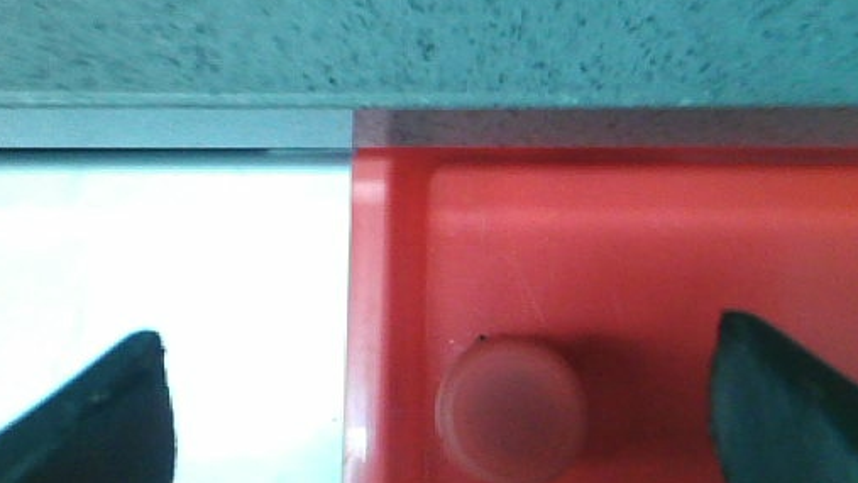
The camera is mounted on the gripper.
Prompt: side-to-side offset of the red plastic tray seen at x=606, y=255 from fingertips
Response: Approximately 0.055 meters right.

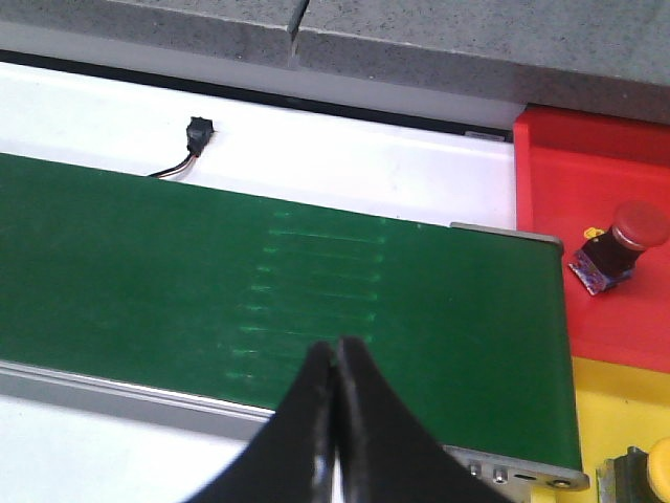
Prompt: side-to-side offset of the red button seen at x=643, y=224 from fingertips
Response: Approximately 0.211 meters right.

